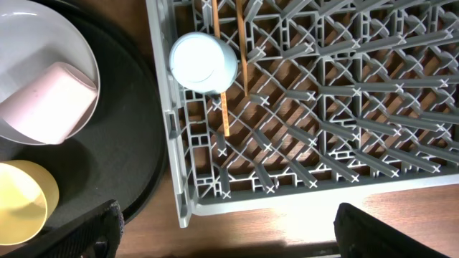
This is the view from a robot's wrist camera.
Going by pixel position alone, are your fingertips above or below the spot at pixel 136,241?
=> Above
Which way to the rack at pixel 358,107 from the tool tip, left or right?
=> Right
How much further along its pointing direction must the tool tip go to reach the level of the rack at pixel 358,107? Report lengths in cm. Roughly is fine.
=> ~26 cm
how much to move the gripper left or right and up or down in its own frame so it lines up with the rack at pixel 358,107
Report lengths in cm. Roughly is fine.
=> 20 cm to the right / 5 cm down
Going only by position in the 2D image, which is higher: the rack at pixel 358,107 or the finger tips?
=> The rack at pixel 358,107
